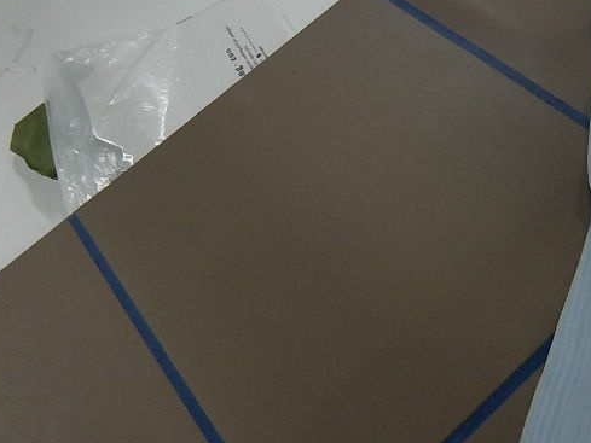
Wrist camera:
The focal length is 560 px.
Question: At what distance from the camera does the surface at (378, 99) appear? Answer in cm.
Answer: approx. 54.3 centimeters

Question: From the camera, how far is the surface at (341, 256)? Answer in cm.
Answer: approx. 48.3 centimeters

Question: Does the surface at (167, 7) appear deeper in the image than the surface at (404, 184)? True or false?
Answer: true

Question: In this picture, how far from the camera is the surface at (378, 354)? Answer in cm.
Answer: approx. 43.9 centimeters

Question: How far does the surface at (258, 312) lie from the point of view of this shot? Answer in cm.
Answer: approx. 48.3 centimeters

